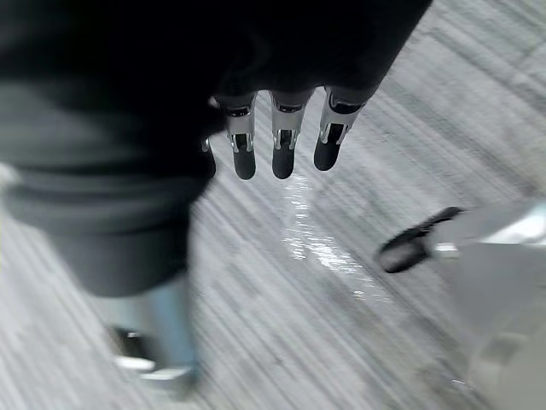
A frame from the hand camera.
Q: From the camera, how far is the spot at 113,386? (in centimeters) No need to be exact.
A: 79 cm
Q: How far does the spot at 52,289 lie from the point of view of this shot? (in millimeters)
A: 886 mm
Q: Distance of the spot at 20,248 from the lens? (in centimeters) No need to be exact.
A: 95 cm
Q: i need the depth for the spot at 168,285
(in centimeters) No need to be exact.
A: 16 cm
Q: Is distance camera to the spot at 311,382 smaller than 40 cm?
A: No
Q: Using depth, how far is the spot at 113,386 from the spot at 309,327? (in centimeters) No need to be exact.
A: 67 cm
